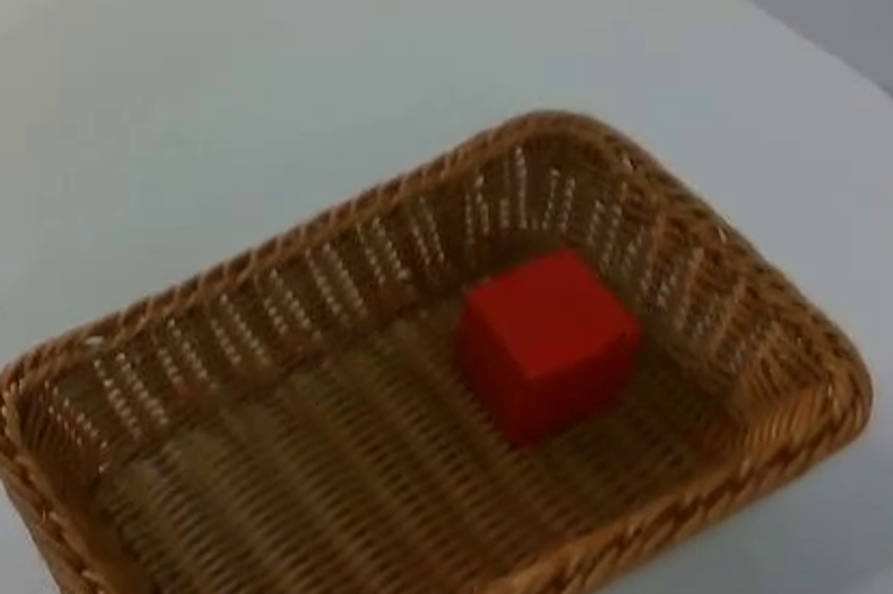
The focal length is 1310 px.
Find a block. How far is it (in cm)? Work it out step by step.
Pixel: (547, 345)
Endpoints: (467, 383), (623, 305)
Size in pixels = √((623 − 467)² + (383 − 305)²) = 174 px
Real size ≈ 7.0 cm
Depth = focal length × real size ÷ size in pixels = 1310 × 7.0 ÷ 174 = 52.7 cm
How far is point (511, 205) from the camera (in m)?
0.574
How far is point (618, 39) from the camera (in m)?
0.691
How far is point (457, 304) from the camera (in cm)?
57.2
